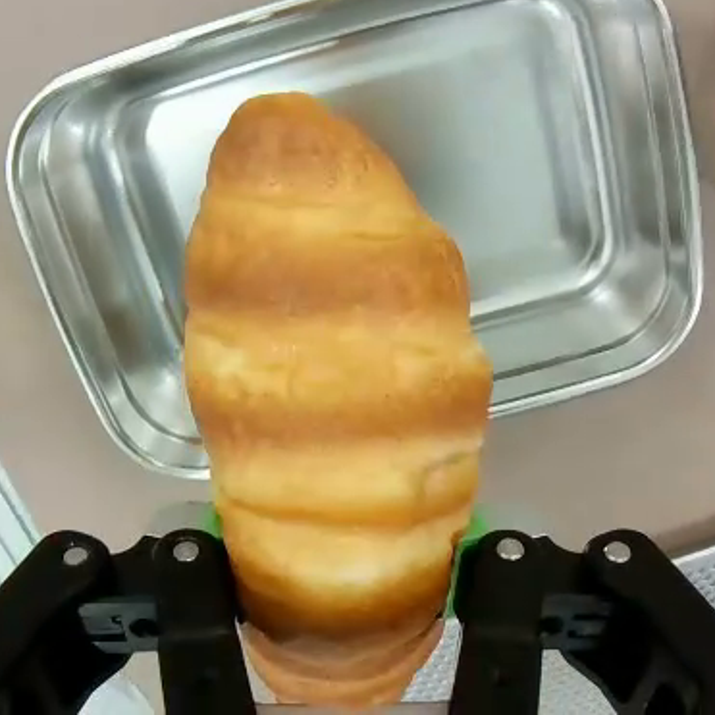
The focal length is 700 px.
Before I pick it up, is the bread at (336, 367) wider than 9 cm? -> No.
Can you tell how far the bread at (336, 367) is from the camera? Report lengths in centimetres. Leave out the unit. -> 10.0
